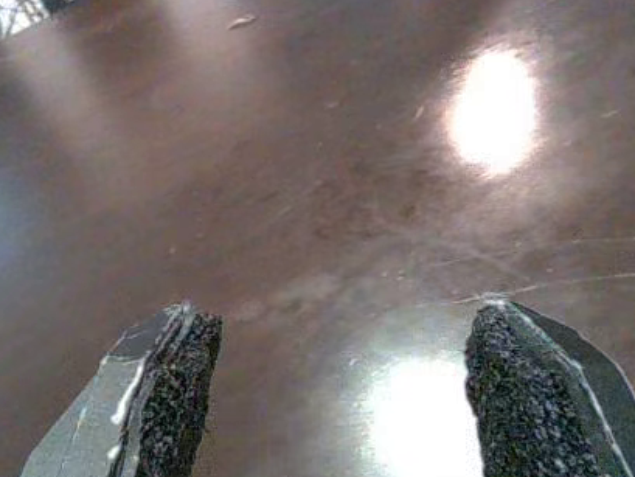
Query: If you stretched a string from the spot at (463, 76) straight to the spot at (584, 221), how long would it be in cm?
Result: The Euclidean distance from the spot at (463, 76) to the spot at (584, 221) measures 13.0 cm.
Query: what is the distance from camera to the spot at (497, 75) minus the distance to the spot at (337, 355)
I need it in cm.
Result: The depth of the spot at (497, 75) exceeds that of the spot at (337, 355) by 10.0 cm.
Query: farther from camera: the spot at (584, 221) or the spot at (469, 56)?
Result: Of the spot at (584, 221) and the spot at (469, 56), the camera is farther from the spot at (469, 56).
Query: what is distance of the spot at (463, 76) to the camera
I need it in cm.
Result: From the lens, the spot at (463, 76) is about 34.5 cm away.
